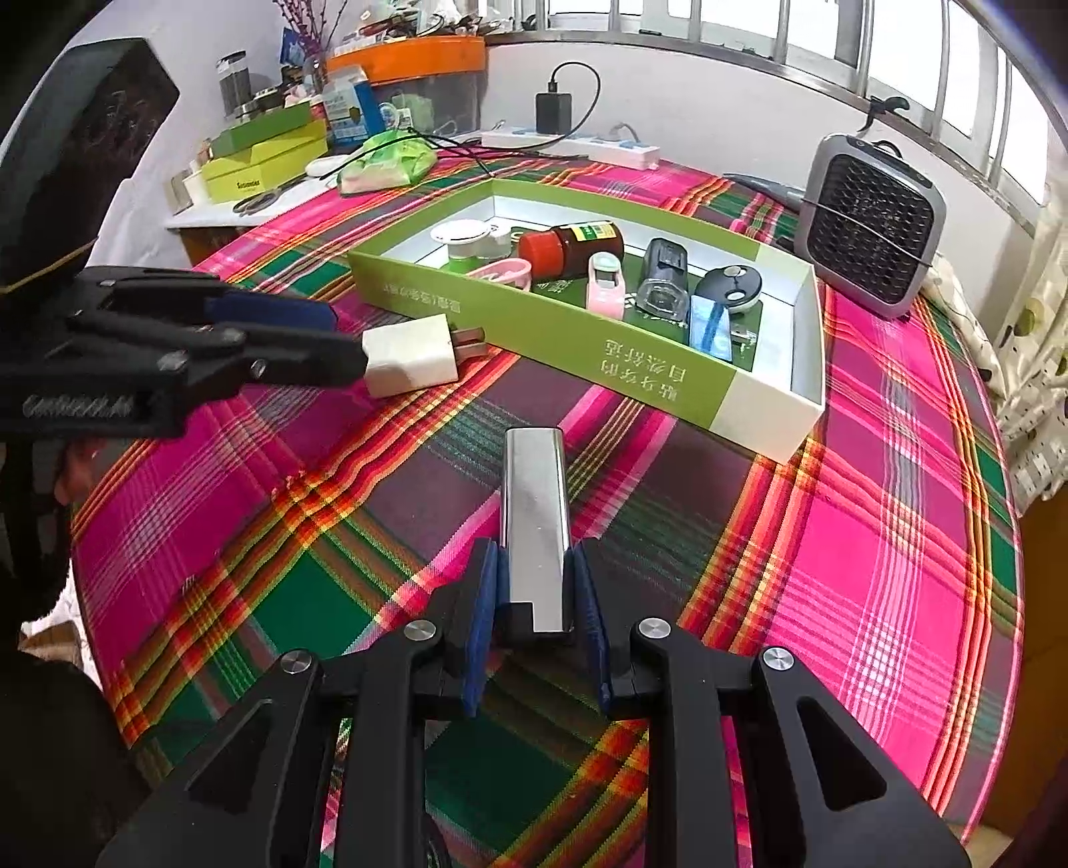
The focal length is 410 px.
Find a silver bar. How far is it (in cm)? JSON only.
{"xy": [535, 525], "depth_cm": 12.2}
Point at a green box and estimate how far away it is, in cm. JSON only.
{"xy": [769, 414], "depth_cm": 13.4}
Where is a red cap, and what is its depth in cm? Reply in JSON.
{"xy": [539, 248], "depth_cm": 20.2}
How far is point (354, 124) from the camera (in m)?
0.515
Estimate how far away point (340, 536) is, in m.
0.133
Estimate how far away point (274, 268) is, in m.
0.271
